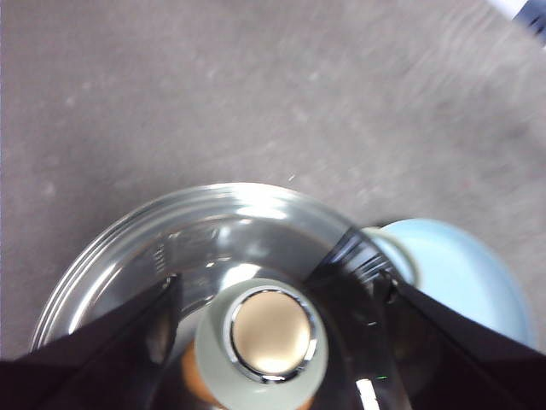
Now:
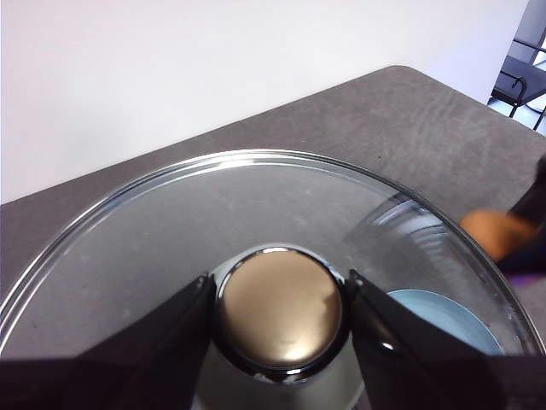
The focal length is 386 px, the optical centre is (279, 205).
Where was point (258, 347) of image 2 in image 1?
moved
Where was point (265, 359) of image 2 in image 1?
moved
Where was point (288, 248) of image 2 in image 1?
moved
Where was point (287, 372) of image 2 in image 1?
moved
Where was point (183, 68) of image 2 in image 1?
out of view
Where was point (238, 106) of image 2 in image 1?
out of view
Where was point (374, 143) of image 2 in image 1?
[398, 40]
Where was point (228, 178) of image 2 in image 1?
[212, 35]
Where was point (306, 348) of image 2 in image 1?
moved
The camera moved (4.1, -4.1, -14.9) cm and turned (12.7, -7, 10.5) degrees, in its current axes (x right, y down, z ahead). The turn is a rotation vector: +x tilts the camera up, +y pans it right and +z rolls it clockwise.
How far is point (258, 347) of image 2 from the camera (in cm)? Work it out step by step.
Same point in image 1: it moved, so can't triangulate
Depth ≈ 10.4 cm
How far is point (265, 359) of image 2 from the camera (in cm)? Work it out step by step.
Same point in image 1: it moved, so can't triangulate
Depth ≈ 10.2 cm
